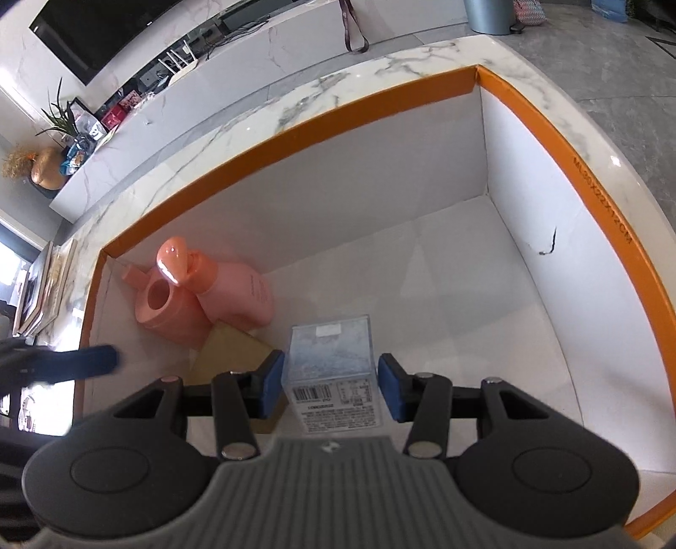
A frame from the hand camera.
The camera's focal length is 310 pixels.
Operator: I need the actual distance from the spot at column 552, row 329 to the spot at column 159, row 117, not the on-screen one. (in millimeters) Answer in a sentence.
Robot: The distance separating the spot at column 552, row 329 and the spot at column 159, row 117 is roughly 1959 millimetres.
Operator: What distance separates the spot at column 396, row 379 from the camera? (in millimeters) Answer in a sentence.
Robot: Along the camera's viewing axis, the spot at column 396, row 379 is 101 millimetres out.
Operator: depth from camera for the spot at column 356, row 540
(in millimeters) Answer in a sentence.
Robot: The camera is separated from the spot at column 356, row 540 by 34 millimetres.
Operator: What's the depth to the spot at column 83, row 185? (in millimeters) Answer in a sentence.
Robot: The spot at column 83, row 185 sits 1686 millimetres from the camera.
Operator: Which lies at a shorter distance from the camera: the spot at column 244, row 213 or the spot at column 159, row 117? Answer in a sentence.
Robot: Of the spot at column 244, row 213 and the spot at column 159, row 117, the lower depth value goes to the spot at column 244, row 213.
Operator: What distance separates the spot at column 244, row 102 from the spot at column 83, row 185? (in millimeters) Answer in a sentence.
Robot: Between the spot at column 244, row 102 and the spot at column 83, row 185, the distance is 1408 millimetres.
